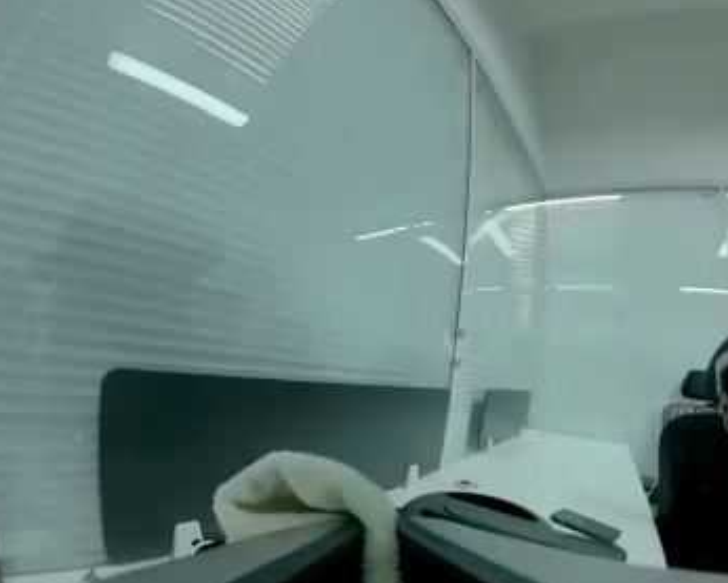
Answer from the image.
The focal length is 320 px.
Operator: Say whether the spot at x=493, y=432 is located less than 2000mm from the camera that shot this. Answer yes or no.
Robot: Yes
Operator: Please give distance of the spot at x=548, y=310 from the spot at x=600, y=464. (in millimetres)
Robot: Roughly 1036mm in a straight line.
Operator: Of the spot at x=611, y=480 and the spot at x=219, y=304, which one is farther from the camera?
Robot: That would be the spot at x=611, y=480.
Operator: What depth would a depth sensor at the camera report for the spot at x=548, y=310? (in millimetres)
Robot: About 1802mm from the camera.
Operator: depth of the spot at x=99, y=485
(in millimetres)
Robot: The camera is 250mm from the spot at x=99, y=485.
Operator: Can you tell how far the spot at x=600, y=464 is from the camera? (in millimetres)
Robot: 952mm.
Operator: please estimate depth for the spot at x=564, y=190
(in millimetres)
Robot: The camera is 1844mm from the spot at x=564, y=190.
